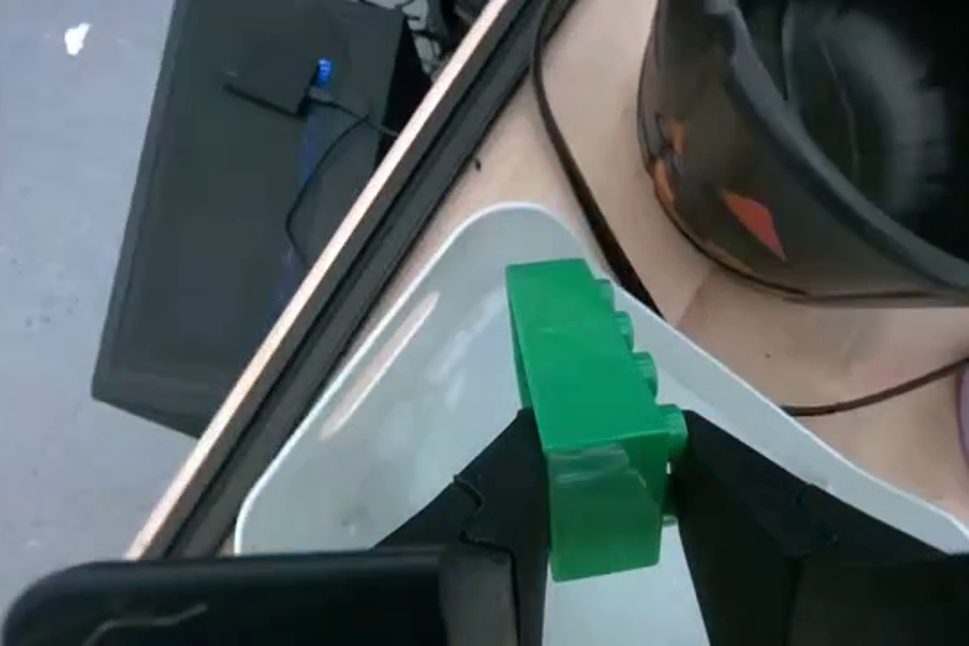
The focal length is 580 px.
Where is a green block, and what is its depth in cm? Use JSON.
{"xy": [585, 404], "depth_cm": 9.3}
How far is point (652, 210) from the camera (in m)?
0.252
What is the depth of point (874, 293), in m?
0.154
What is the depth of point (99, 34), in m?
1.065
